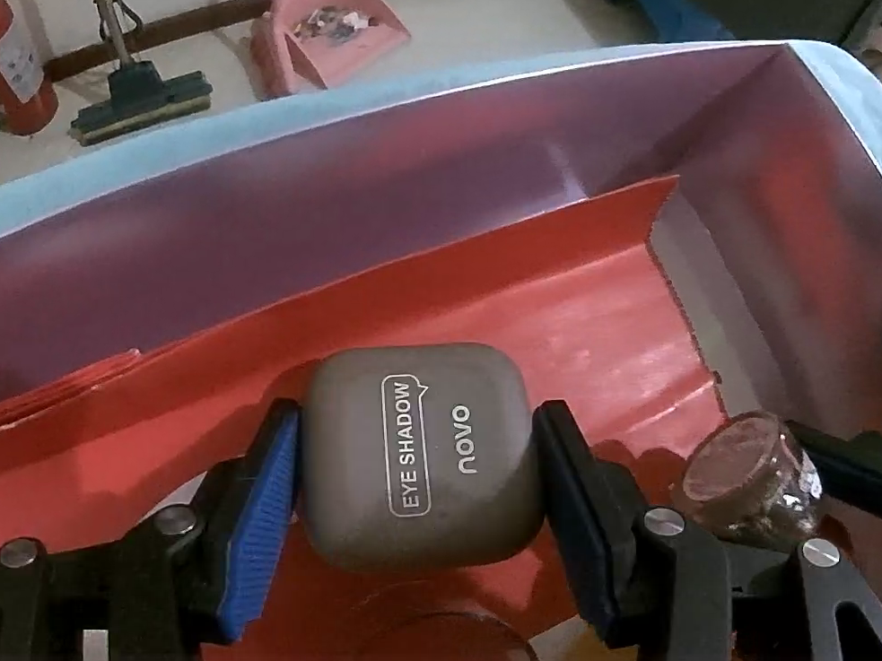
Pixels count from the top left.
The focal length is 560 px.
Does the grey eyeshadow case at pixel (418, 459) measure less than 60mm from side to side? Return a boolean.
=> true
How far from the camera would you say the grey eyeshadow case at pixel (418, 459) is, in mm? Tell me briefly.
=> Estimated at 103mm.
